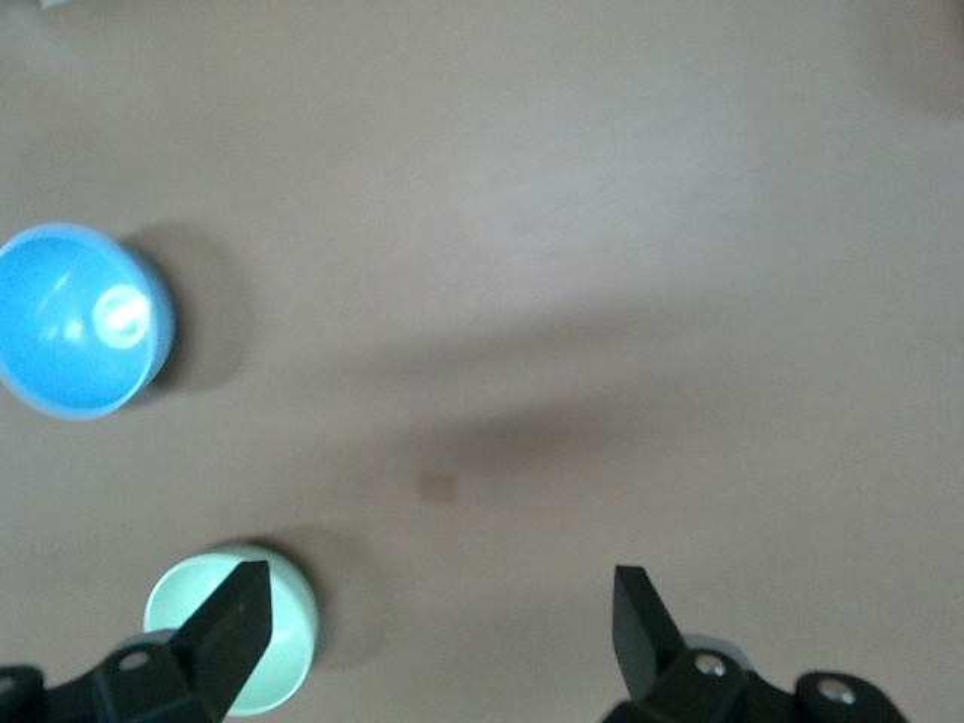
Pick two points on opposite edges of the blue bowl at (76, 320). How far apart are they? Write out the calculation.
Actual size ≈ 13.3 cm
Edge pixels: (88, 229), (88, 419)
Size in the image = 419 − 229 = 190 px
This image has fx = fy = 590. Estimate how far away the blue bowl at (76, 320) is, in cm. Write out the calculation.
Depth = focal length × actual size ÷ size in the image = 590 × 13.3 ÷ 190 = 41.3 cm
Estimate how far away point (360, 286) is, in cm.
43.7
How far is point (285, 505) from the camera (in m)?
0.474
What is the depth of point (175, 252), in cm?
44.6
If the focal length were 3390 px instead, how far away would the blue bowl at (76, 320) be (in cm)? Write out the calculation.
Depth = focal length × actual size ÷ size in the image = 3390 × 13.3 ÷ 190 = 237.3 cm
